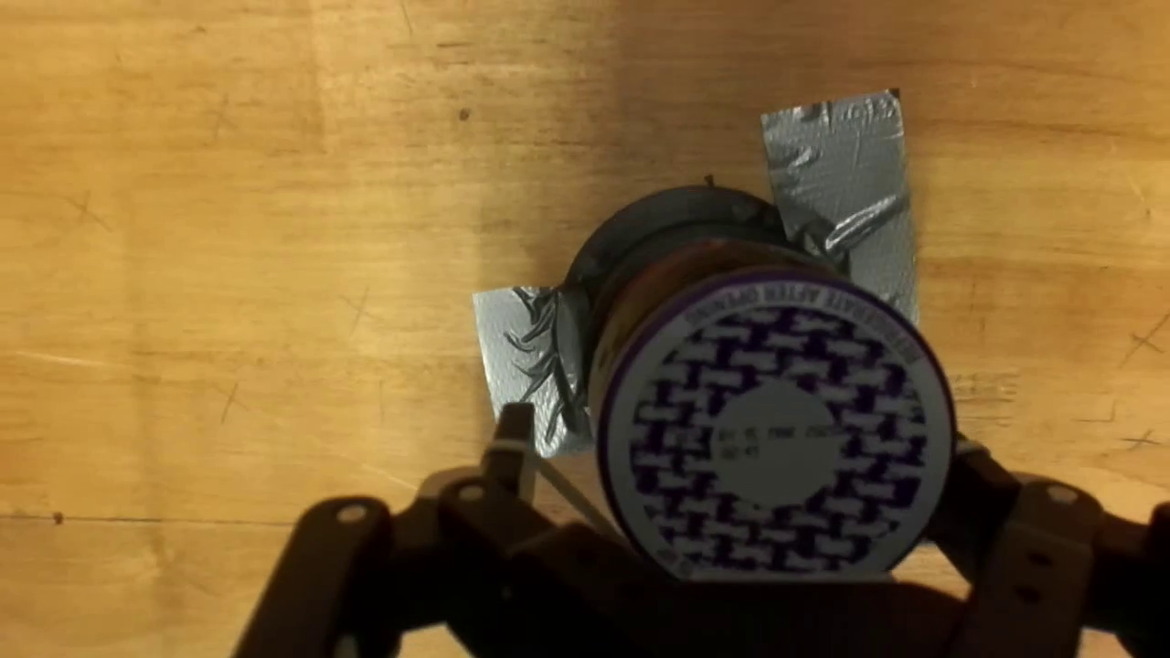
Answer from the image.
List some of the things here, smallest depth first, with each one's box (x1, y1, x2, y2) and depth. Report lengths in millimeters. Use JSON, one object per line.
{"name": "silver duct tape strip", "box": [761, 90, 919, 324], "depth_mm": 242}
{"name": "silver duct tape strip", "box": [473, 287, 593, 458], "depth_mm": 257}

